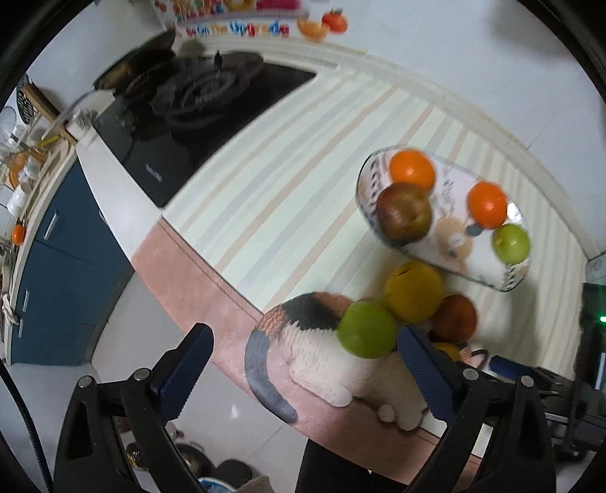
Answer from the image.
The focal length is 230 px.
> Judging from the image, how far is pixel (352,222) from pixel (476,102), in centimeters? Number only.
34.6
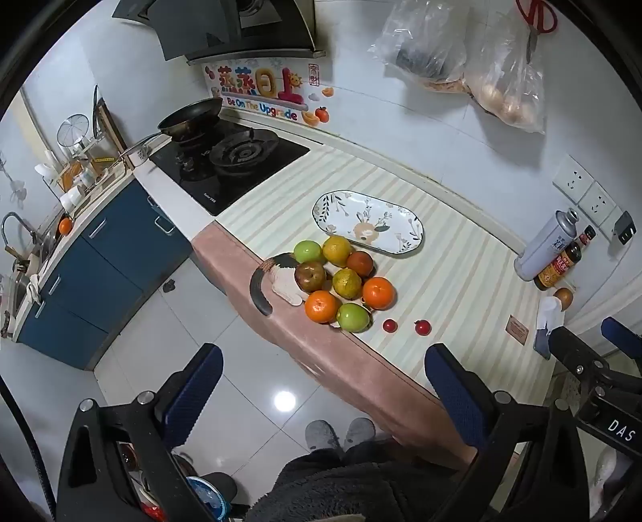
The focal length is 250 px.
> Judging from the image, how far is pixel (338,130) from pixel (422,207), in centimeters? Number only.
38.0
